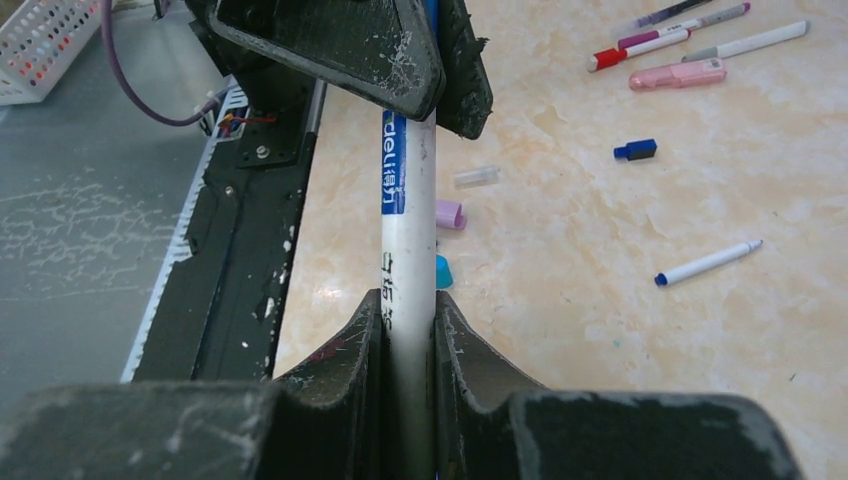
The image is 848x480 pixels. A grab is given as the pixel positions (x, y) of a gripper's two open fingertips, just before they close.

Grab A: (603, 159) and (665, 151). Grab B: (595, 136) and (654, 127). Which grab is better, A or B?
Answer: A

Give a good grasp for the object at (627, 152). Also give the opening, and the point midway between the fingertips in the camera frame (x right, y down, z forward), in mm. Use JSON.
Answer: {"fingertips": [[628, 140], [638, 167]], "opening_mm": 32, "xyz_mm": [185, -79, 381]}

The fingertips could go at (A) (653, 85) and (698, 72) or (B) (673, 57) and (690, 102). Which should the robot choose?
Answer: B

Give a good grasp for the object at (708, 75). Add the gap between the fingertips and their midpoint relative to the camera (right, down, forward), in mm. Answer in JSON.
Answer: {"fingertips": [[670, 58], [685, 101]], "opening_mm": 63, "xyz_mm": [247, -160, 419]}

